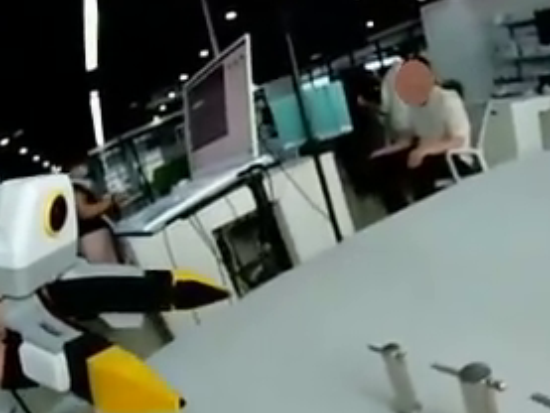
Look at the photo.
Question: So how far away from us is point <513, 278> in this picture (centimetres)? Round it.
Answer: 41

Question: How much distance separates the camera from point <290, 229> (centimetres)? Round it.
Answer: 232

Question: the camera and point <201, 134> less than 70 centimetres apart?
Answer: Nope

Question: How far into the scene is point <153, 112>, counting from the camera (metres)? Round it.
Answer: 5.48

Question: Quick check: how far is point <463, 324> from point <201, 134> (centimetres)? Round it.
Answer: 78

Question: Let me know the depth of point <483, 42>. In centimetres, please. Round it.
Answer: 519

